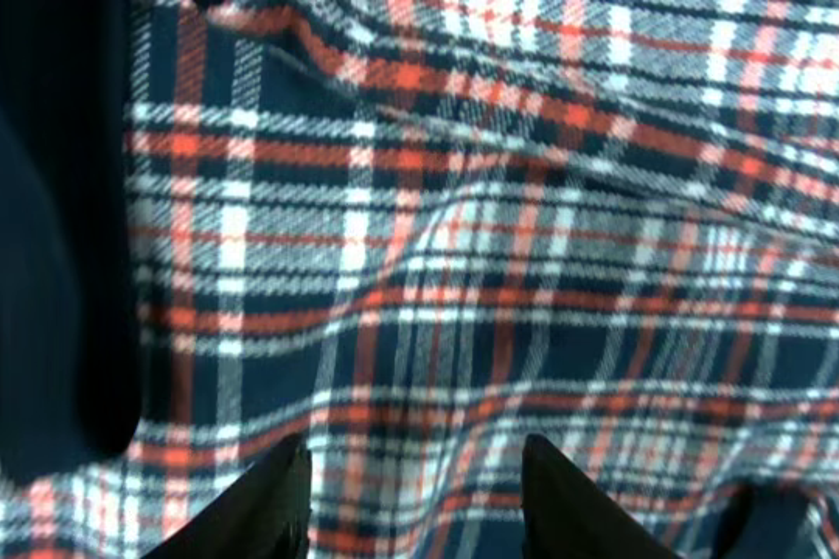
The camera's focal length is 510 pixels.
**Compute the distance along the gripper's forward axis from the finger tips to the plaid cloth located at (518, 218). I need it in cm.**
Roughly 6.2 cm.

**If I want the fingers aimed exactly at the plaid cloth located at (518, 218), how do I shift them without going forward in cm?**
The offset is 2.7 cm to the right and 2.7 cm up.

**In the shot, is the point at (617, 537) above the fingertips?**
No.

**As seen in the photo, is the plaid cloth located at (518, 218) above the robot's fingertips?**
Yes.

